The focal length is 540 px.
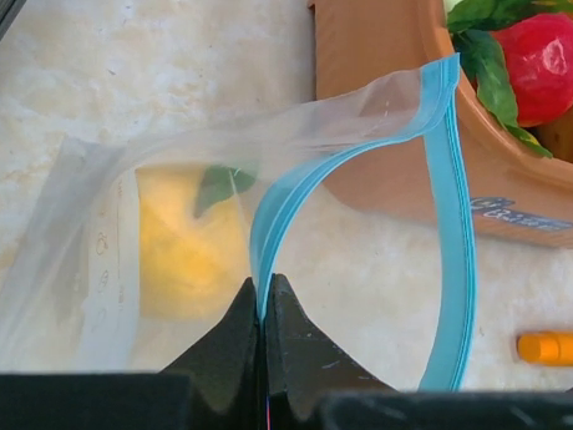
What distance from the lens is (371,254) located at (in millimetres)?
433

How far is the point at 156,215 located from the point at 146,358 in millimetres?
85

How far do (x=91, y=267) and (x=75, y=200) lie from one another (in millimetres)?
48

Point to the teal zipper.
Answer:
(452,229)

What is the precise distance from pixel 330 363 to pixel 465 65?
24.9 centimetres

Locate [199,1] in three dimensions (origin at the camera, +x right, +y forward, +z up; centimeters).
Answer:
(-6.8, 42.1, 16.7)

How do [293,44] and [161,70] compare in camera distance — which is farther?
[293,44]

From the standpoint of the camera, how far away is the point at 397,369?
415 millimetres

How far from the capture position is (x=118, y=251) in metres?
0.311

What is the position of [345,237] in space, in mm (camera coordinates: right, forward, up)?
(46, 425, -18)

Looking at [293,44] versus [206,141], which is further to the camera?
[293,44]

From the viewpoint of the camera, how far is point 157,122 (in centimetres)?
37.5

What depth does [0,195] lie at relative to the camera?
313 mm

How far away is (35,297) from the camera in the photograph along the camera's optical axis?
1.008 ft

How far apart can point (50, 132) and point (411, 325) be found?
11.91 inches

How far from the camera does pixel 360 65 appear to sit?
13.91 inches

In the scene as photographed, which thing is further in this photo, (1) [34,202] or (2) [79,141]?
(2) [79,141]

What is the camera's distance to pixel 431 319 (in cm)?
44.4
